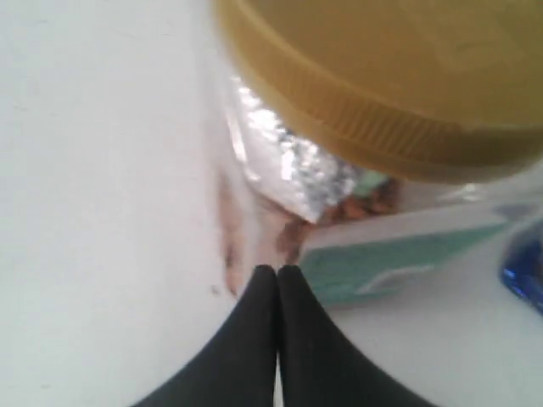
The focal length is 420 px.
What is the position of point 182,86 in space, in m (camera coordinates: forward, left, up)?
(0.273, 0.057, 0.064)

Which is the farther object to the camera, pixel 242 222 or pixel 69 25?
pixel 69 25

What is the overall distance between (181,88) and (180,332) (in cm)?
15.1

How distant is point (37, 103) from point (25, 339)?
0.444ft

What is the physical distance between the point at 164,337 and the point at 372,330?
106 mm

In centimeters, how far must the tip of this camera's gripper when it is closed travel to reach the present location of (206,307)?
10.3

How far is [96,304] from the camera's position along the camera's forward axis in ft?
0.672

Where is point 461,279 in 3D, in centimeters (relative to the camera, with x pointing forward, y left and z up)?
(23.8, -10.9, -5.4)

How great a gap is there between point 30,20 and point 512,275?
33.5 cm

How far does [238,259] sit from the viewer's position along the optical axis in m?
0.225

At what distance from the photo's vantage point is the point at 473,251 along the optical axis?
0.812 feet

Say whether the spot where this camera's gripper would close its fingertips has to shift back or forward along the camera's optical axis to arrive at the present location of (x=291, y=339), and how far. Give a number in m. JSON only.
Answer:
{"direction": "back", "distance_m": 0.041}

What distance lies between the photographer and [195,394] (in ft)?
0.200

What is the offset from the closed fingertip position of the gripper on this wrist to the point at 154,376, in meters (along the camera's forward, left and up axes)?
(0.075, 0.055, -0.057)

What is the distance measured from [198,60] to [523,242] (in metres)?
0.236

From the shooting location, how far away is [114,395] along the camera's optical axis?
0.619 feet

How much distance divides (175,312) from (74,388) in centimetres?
5.3

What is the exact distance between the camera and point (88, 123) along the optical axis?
0.819 feet

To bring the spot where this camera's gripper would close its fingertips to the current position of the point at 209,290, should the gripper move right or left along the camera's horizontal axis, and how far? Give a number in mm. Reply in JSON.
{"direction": "left", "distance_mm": 33}

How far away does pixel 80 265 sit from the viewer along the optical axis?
212mm

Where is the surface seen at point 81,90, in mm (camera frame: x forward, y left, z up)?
(259, 116, 58)

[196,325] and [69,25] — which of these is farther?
[69,25]

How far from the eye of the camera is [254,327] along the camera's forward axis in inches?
3.25

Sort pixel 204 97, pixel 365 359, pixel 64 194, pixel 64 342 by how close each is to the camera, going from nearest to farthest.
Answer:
1. pixel 365 359
2. pixel 64 342
3. pixel 64 194
4. pixel 204 97

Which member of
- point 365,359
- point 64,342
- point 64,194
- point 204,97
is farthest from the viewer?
point 204,97

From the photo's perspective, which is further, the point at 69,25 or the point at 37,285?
the point at 69,25

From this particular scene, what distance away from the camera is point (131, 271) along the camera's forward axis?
215mm
